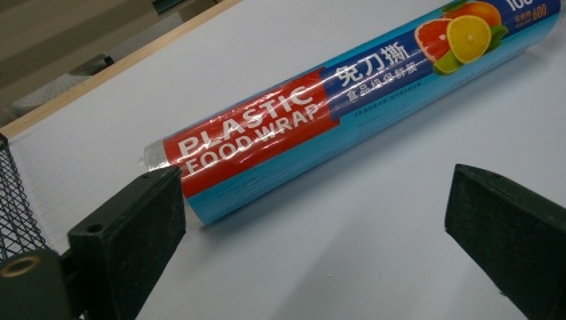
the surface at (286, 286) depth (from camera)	156 millimeters
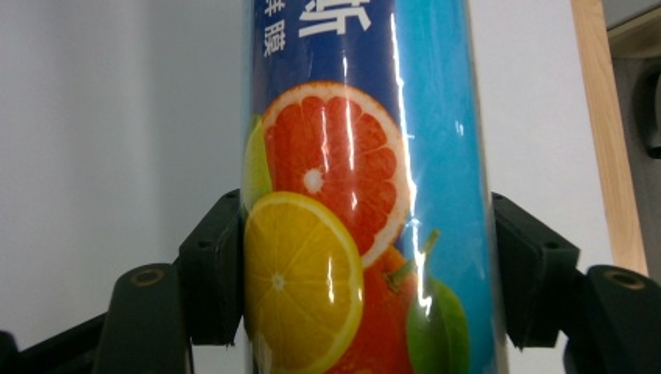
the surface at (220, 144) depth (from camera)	208 millimeters
